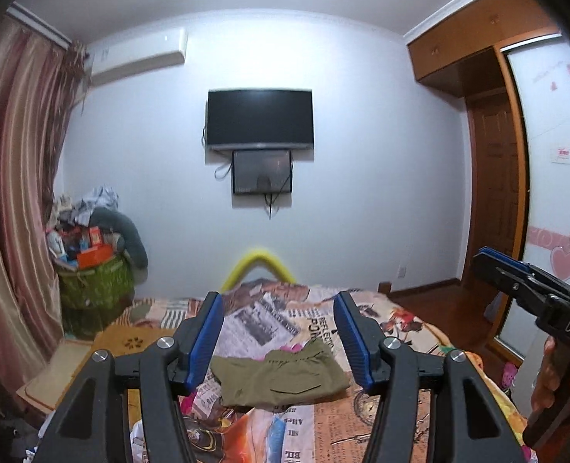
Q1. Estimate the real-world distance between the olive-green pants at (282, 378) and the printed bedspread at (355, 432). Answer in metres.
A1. approx. 0.23 meters

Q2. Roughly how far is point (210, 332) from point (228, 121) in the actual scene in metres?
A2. approx. 1.60 meters

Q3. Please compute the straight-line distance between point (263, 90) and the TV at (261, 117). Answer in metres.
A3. approx. 0.22 meters

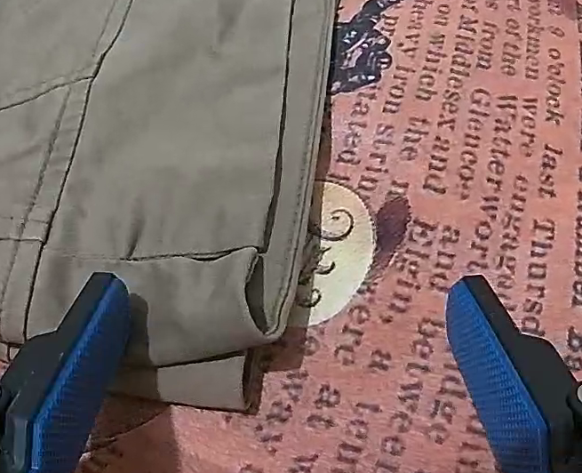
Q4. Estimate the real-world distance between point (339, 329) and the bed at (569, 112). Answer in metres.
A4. approx. 0.10 meters

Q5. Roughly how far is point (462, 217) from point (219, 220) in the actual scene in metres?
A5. approx. 0.06 meters

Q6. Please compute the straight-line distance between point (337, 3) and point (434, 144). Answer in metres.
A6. approx. 0.07 meters

